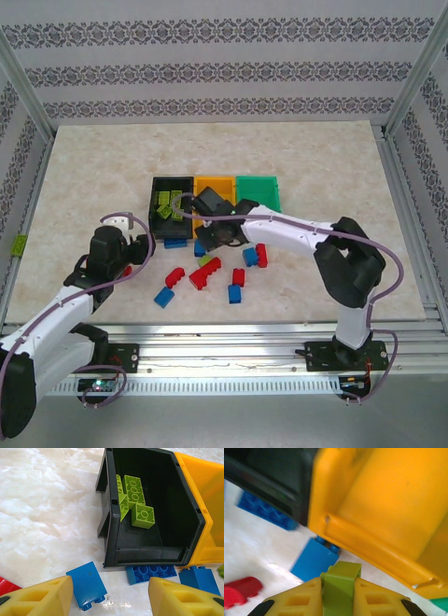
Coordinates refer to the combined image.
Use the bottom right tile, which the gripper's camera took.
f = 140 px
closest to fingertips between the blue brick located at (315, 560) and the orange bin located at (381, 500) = the blue brick
